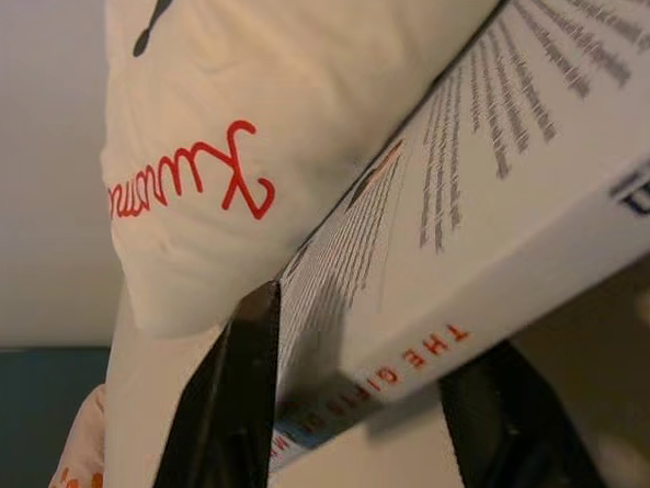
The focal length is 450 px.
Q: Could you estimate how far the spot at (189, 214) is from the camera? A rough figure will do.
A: 20 centimeters
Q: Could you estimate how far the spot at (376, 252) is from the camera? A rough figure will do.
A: 10 centimeters
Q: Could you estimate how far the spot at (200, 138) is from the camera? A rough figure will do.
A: 18 centimeters
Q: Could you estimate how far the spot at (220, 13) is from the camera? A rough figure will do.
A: 15 centimeters
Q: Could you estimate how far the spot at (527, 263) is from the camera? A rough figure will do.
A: 6 centimeters
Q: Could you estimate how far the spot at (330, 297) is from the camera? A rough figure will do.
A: 11 centimeters
